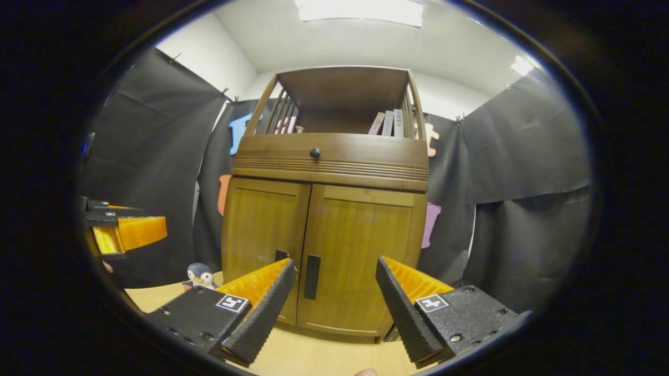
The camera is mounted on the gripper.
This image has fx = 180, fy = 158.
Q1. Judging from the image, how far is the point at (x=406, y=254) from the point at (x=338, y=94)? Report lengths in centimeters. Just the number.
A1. 81.7

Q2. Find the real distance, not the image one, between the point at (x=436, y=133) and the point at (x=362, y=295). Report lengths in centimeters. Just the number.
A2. 126.1

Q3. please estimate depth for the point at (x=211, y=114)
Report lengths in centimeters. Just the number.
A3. 72.7

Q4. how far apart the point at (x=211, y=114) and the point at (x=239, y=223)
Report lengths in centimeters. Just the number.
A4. 82.2

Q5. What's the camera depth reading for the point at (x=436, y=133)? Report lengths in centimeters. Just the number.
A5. 106.4

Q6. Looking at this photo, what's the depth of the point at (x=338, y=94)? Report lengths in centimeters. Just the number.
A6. 73.8

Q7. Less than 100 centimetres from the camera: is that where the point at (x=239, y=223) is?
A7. Yes.

